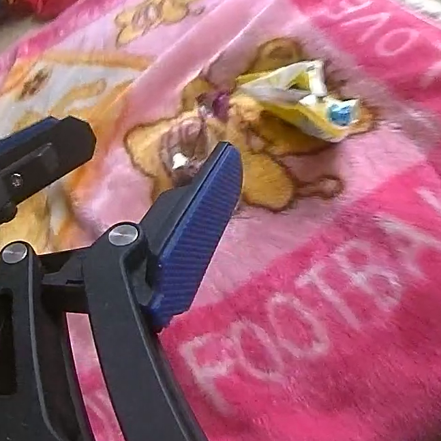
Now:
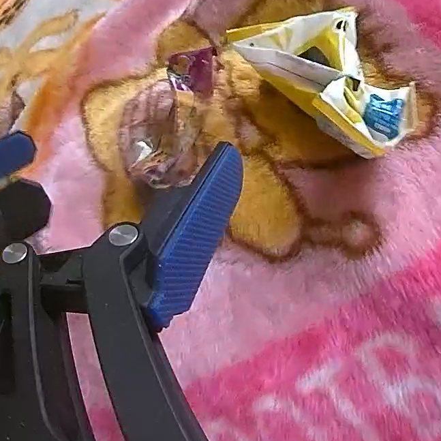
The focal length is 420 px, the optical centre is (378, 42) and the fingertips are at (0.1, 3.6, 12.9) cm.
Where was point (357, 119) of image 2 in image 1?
[324, 116]
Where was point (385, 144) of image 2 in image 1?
[342, 127]
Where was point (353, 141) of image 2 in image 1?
[323, 131]
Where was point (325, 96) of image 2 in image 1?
[304, 102]
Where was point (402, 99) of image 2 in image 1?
[351, 105]
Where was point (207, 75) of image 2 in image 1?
[223, 110]
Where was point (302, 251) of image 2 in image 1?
[295, 202]
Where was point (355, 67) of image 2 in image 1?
[321, 91]
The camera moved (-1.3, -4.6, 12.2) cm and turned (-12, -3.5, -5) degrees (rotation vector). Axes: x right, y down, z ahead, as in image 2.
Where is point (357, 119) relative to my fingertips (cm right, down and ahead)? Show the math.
In image 1: (324, 116)
Lens distortion: small
With the camera's turn undone = (324, 116) rotated by (12, 3.5, 5) degrees = (348, 23)
Disparity in y = 23 - 119 = -96 px
Pixels from centre = 23 - 42 = -19 px
Depth = (focal length * move down - pixels from centre * move ahead) / disparity = (420 * (-4.6) - (-19) * 12.2) / (-96) = (-1932 - (-231.8)) / (-96) = -1700.2 / (-96) = 17.7 cm
Right of the camera = (x - centre x) * depth / focal length = (357 - 378) * 17.7 / 420 = -0.9 cm
Down from the camera = (y - centre y) * depth / focal length = (119 - 42) * 17.7 / 420 = 3.2 cm
From the fingertips = (right, down, depth) - fingertips = (-0.9, 3.2, 17.7) - (0.1, 3.6, 12.9) = (-1.0, -0.4, 4.8) cm
If I closed now, would that point be between the fingertips? no
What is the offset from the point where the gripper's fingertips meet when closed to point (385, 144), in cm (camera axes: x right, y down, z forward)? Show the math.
In image 1: (342, 127)
Lens distortion: small
With the camera's turn undone = (342, 127) rotated by (12, 3.5, 5) degrees = (365, 36)
Disparity in y = 36 - 144 = -108 px
Pixels from centre = 36 - 42 = -6 px
Depth = (focal length * move down - pixels from centre * move ahead) / disparity = (420 * (-4.6) - (-6) * 12.2) / (-108) = (-1932 - (-73.2)) / (-108) = -1858.8 / (-108) = 17.2 cm
Right of the camera = (x - centre x) * depth / focal length = (385 - 378) * 17.2 / 420 = 0.3 cm
Down from the camera = (y - centre y) * depth / focal length = (144 - 42) * 17.2 / 420 = 4.2 cm
From the fingertips = (right, down, depth) - fingertips = (0.3, 4.2, 17.2) - (0.1, 3.6, 12.9) = (0.2, 0.6, 4.3) cm
If I closed now, would that point be between the fingertips? no
